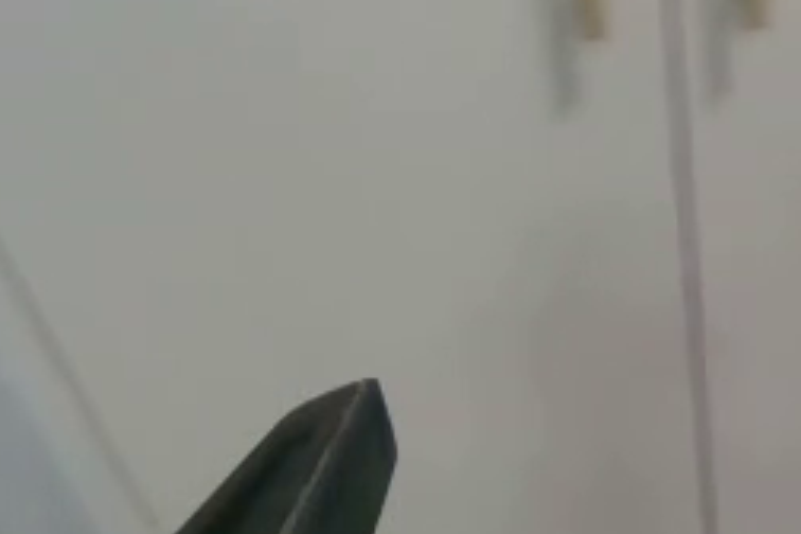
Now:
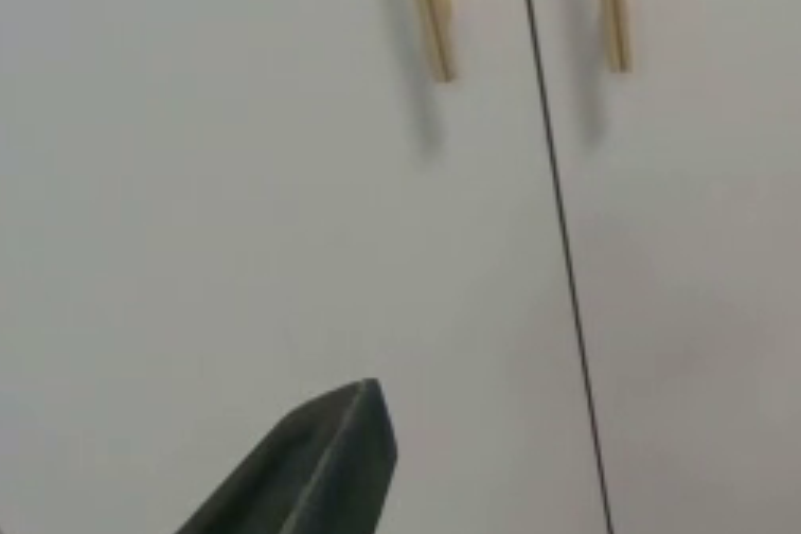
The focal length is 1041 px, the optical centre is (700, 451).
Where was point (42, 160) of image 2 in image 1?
[205, 116]
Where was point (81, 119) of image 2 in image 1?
[244, 76]
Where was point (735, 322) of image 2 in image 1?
out of view
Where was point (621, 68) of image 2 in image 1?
[753, 26]
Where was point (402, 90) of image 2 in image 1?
[545, 48]
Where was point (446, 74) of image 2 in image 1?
[592, 33]
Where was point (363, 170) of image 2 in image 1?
[503, 124]
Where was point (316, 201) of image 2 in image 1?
[456, 155]
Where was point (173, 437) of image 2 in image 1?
[301, 387]
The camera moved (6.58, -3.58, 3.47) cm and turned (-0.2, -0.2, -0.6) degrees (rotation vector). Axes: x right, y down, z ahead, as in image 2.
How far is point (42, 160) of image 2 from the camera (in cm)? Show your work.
Match in image 1: (205, 116)
Lens distortion: small
Without the rotation = (205, 116) rotated by (0.2, 0.2, 0.6) degrees = (212, 107)
Shift in x = 212 - 42 = 170 px
Pixels from centre = 212 - 700 = -488 px
Depth = (focal length * move right - pixels from centre * move ahead) / shift = (1041 * 6.58 - (-488) * 3.47) / 170 = (6849.78 - (-1693.36)) / 170 = 8543.14 / 170 = 50.3 cm
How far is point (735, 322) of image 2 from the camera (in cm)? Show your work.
Match in image 1: out of view, so can't triangulate
Depth by eye ~ 58.2 cm
